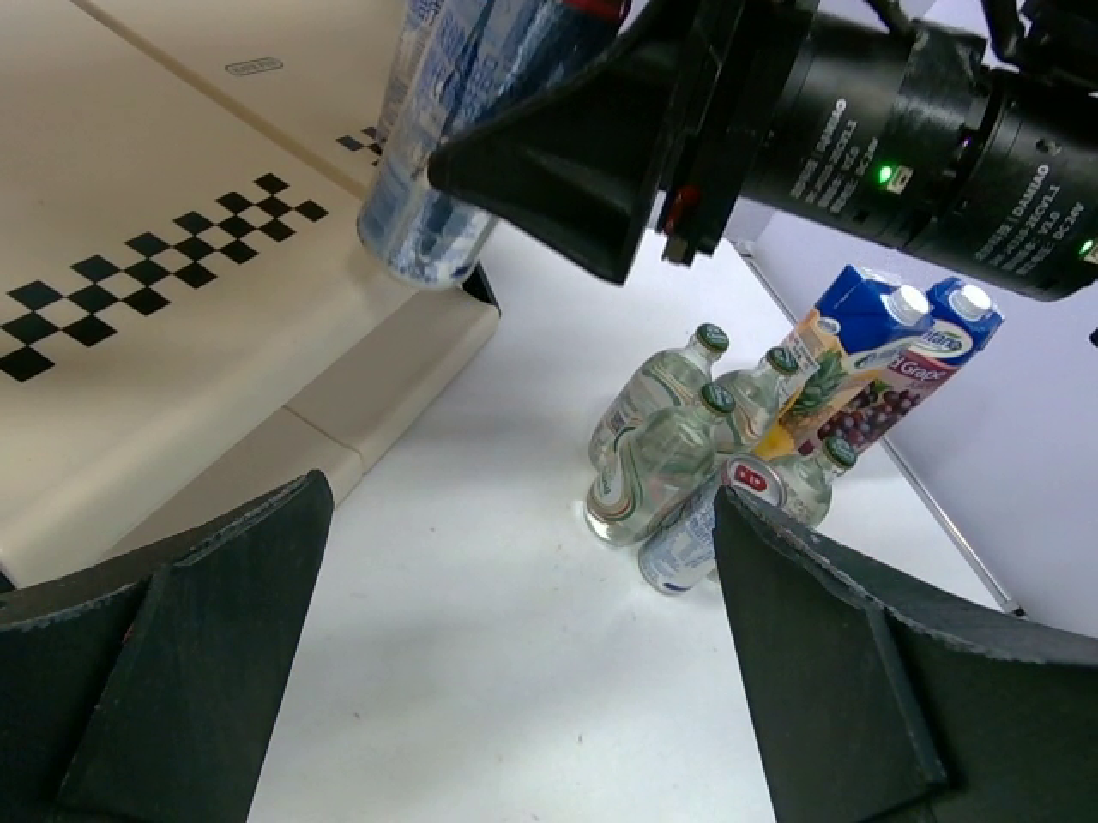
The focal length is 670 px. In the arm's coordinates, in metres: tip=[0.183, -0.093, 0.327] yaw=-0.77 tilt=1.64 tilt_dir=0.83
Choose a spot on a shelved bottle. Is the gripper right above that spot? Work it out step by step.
Shelved bottle: at (673, 376)
Going straight down, the gripper lands at: (306, 817)
Error right in the picture ≈ 0.188 m
Error up in the picture ≈ 0.300 m
Picture right, in the arm's axes = (cos(yaw), sin(yaw)) = (cos(-0.77), sin(-0.77)) = (0.718, -0.696)
Picture up, in the arm's axes = (-sin(yaw), cos(yaw)) = (0.696, 0.718)
Move = error right × picture right + error up × picture up = 0.188 × (0.718, -0.696) + 0.300 × (0.696, 0.718) = (0.344, 0.085) m
New position = tip + move = (0.183, -0.093) + (0.344, 0.085) = (0.527, -0.008) m
Length of the move = √(0.344² + 0.085²) = 0.354 m
Lined up (within 0.02 m)? 0.354 ≥ 0.02, so no
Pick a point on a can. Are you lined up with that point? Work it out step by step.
Can: at (493, 52)
Going straight down, the gripper lands at: (306, 817)
Error right in the picture ≈ -0.030 m, ignoring height (the point only appears right of the landing spot because of the viewpoint)
Error up in the picture ≈ 0.136 m
Picture right, in the arm's axes = (cos(yaw), sin(yaw)) = (cos(-0.77), sin(-0.77)) = (0.718, -0.696)
Picture up, in the arm's axes = (-sin(yaw), cos(yaw)) = (0.696, 0.718)
Move = error right × picture right + error up × picture up = -0.030 × (0.718, -0.696) + 0.136 × (0.696, 0.718) = (0.073, 0.119) m
New position = tip + move = (0.183, -0.093) + (0.073, 0.119) = (0.256, 0.026) m
Length of the move = √(0.073² + 0.119²) = 0.140 m
Lined up (within 0.02 m)? 0.140 ≥ 0.02, so no
